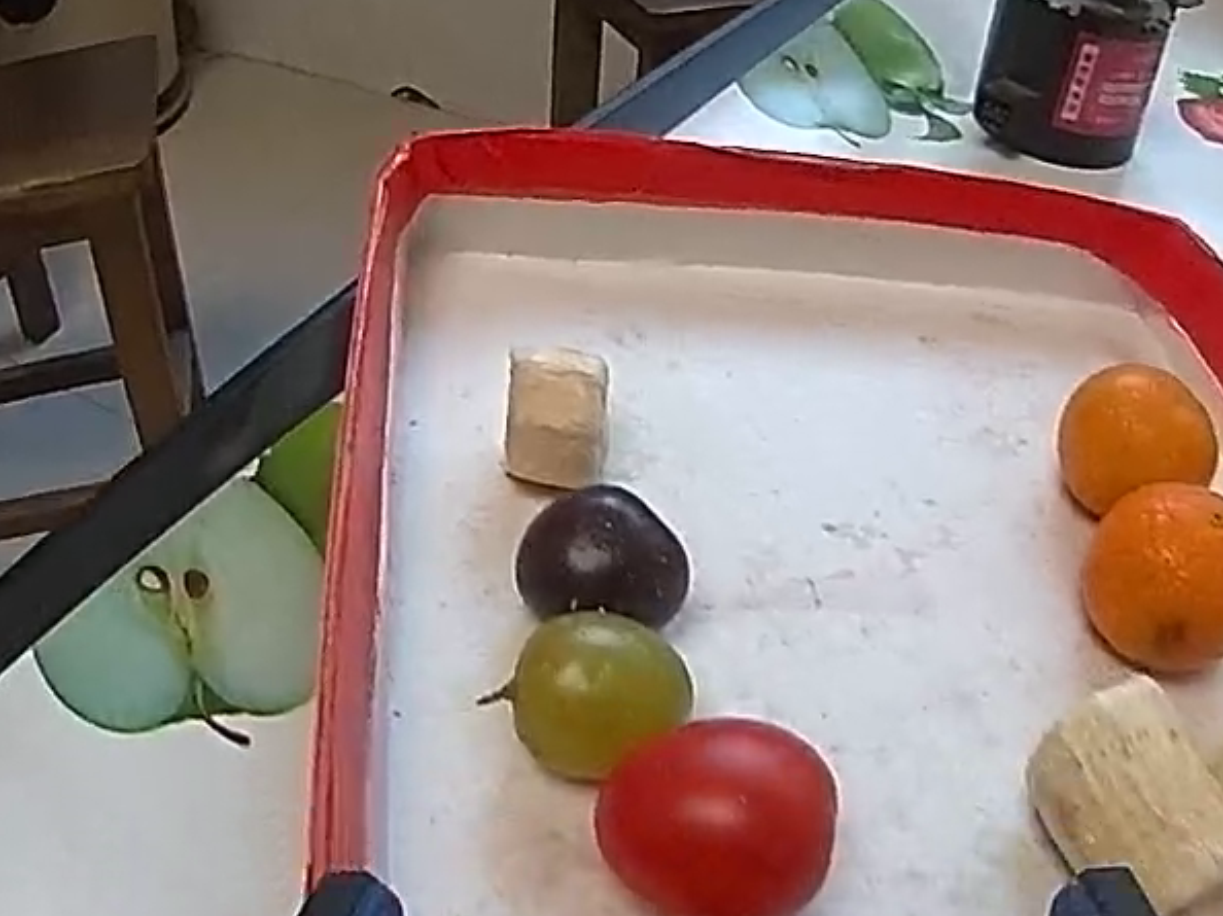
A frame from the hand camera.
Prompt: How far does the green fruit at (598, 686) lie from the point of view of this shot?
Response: 0.187 m

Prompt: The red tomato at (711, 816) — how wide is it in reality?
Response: 0.032 m

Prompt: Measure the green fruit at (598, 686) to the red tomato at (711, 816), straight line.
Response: 0.029 m

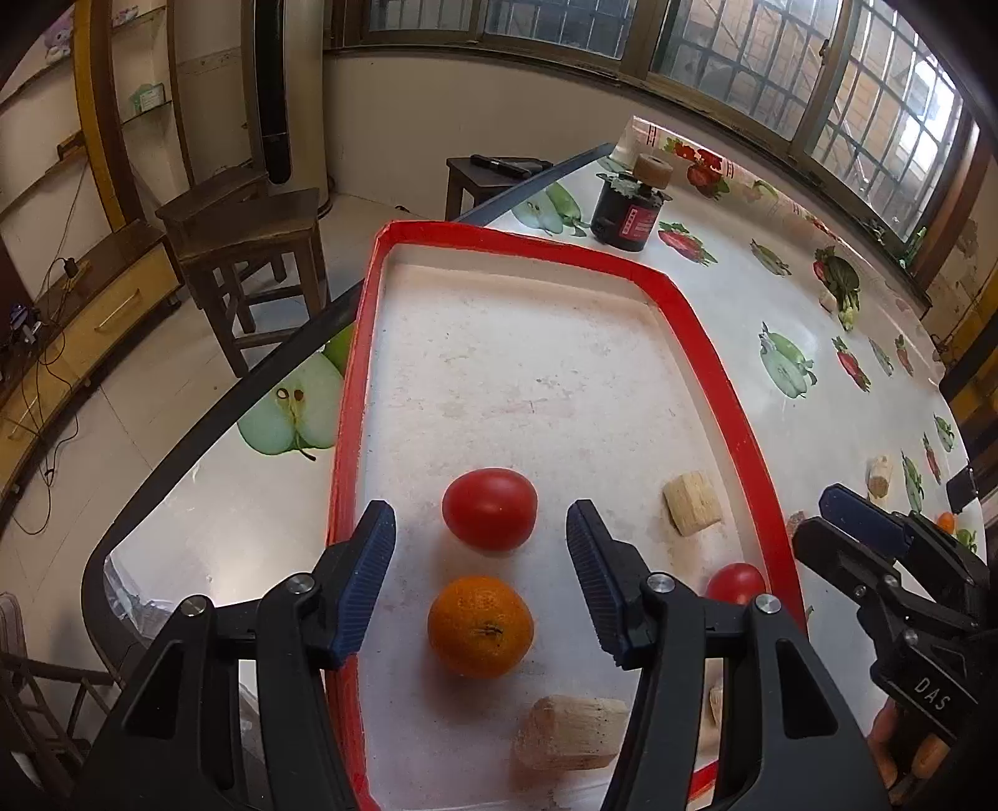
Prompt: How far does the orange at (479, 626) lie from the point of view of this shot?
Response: 0.102 m

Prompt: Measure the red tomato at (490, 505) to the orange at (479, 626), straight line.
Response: 0.042 m

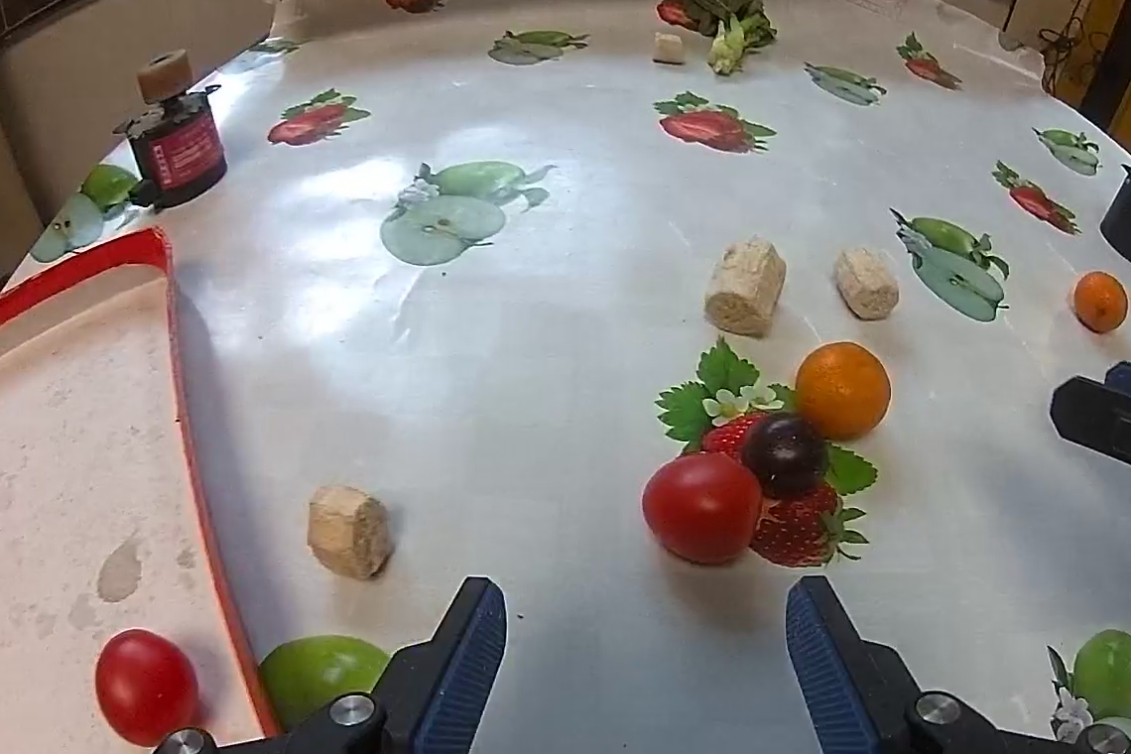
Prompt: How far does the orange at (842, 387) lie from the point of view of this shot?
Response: 0.201 m

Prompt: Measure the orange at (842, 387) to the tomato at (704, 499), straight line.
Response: 0.069 m

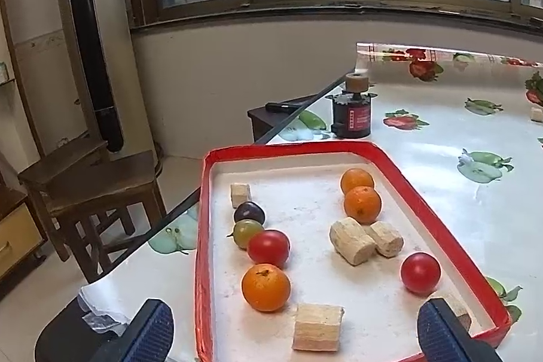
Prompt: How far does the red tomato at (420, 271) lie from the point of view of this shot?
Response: 0.262 m

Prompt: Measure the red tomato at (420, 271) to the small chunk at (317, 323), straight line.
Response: 0.093 m

